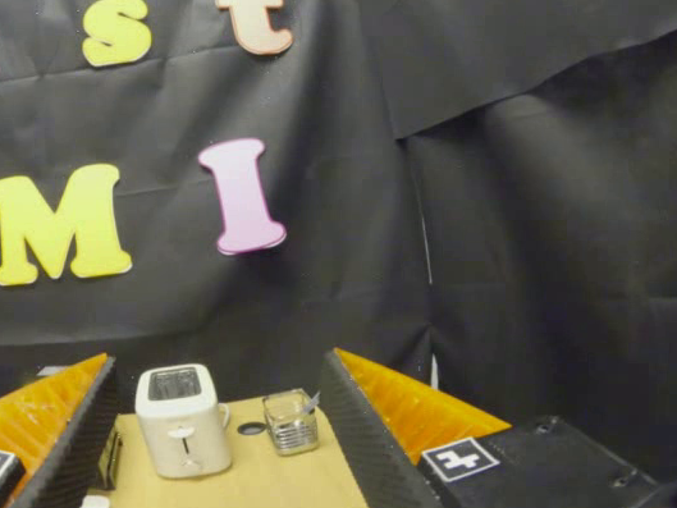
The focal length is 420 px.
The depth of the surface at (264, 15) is 988 mm.
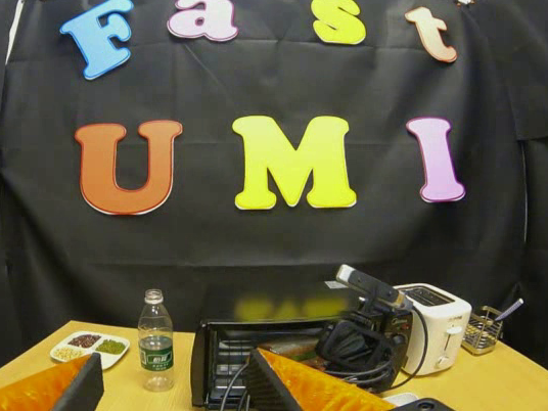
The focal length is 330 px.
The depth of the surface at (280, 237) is 889 mm.
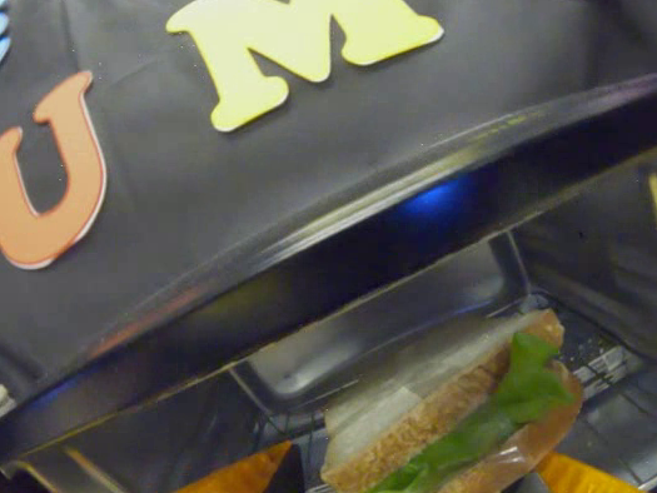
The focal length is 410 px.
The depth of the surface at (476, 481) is 89 mm.
